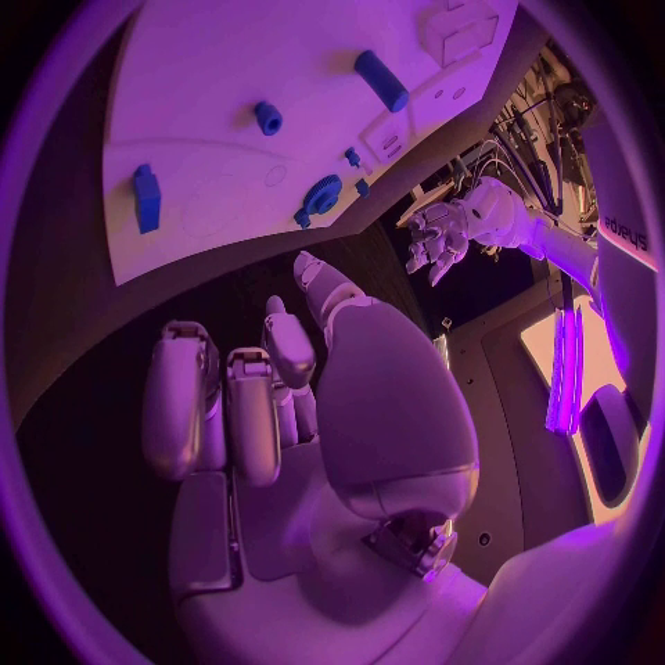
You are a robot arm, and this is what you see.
[request] i need the depth for the surface at 473,409
Use feet. Return JSON.
[reply] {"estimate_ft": 5}
[request] Quick one: the surface at 190,191 nearer the lens than the surface at 455,338? Return JSON.
[reply] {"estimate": true}
[request] Range to the surface at 477,347, in feet? Return JSON.
[reply] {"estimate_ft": 7}
